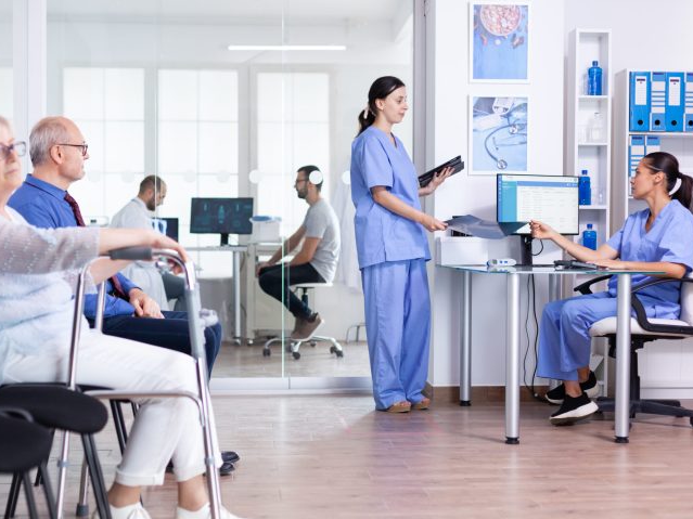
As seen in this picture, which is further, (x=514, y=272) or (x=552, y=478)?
(x=514, y=272)

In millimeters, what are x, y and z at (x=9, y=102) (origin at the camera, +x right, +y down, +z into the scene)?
(-1689, -787, 4769)

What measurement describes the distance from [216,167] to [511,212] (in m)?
1.69

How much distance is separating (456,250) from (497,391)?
790mm

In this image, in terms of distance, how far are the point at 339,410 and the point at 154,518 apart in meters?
2.02

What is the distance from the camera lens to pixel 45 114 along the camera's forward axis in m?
5.16

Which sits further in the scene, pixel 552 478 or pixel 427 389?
pixel 427 389

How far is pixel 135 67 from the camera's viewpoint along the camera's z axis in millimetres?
5259

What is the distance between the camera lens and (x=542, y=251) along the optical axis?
496cm

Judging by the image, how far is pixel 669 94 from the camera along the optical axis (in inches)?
206

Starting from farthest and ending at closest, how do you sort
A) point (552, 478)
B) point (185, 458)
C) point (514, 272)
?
point (514, 272), point (552, 478), point (185, 458)

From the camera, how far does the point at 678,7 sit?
5830mm

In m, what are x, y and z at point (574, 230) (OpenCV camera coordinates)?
(1.14, -0.15, 4.81)

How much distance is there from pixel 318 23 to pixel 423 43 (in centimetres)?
60

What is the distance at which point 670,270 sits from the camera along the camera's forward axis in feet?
13.8

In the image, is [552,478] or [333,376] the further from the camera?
[333,376]

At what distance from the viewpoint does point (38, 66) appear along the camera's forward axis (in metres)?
5.12

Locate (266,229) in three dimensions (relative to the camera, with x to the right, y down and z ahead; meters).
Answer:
(-0.45, -0.17, 5.34)

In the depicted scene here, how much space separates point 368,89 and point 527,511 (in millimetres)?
3053

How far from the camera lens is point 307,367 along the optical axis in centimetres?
537

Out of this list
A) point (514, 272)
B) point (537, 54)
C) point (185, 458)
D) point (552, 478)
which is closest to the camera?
point (185, 458)

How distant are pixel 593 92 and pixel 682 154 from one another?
2.10 feet

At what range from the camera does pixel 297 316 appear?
17.6 ft
